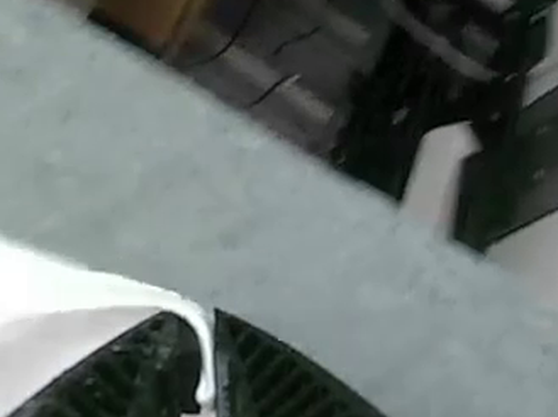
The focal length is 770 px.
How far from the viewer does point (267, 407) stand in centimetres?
10.4

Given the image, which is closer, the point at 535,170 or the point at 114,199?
the point at 114,199

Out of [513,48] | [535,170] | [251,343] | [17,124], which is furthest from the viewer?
[513,48]

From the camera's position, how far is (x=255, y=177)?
0.344 metres

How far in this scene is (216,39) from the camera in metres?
1.117

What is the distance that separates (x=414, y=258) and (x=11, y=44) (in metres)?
0.203

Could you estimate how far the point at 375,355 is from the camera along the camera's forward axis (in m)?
0.330

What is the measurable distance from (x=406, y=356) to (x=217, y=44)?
0.847 m

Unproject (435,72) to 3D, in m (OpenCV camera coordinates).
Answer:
(0.234, -0.206, 1.169)

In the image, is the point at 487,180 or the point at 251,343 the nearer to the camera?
the point at 251,343

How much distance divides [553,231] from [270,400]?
822 millimetres

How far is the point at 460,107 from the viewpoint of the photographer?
1.156 m

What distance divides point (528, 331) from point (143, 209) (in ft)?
0.611

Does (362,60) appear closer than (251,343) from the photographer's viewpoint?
No

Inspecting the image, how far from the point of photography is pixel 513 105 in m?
1.078

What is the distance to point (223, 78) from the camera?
110.4 cm

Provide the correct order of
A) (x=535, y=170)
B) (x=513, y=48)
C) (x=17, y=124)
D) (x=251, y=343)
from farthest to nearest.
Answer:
(x=513, y=48) > (x=535, y=170) > (x=17, y=124) > (x=251, y=343)

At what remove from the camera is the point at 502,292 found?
0.368 meters

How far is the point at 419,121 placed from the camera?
1122 millimetres

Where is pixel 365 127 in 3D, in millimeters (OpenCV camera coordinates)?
(122, -114, 1095)

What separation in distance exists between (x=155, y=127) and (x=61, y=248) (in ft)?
0.230

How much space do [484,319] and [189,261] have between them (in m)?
0.140

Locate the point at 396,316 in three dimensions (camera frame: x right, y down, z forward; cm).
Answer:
(5.1, 4.7, 34.2)
